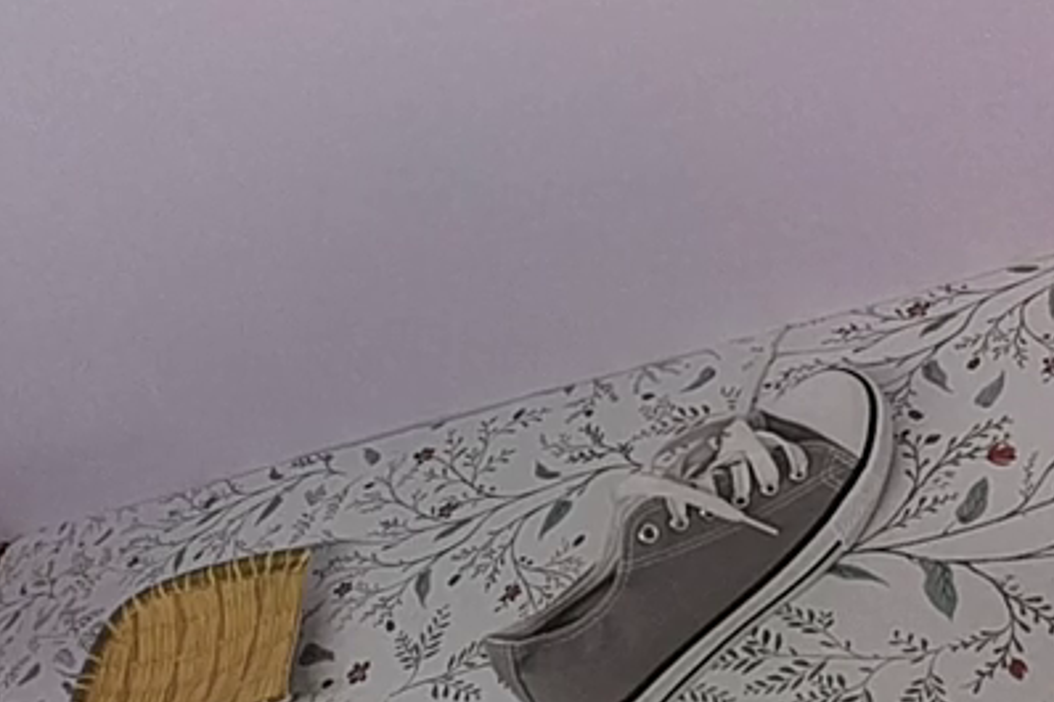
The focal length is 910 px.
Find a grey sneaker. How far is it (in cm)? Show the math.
Location: (745, 509)
Edge pixels: (520, 697), (879, 395)
Apparent size = √((879 − 520)² + (697 − 395)²) = 469 px
True size ≈ 24.4 cm
Distance = focal length × true size ÷ apparent size = 910 × 24.4 ÷ 469 = 47.3 cm
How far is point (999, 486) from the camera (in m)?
0.44
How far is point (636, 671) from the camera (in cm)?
40.2
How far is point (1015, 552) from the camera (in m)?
0.40
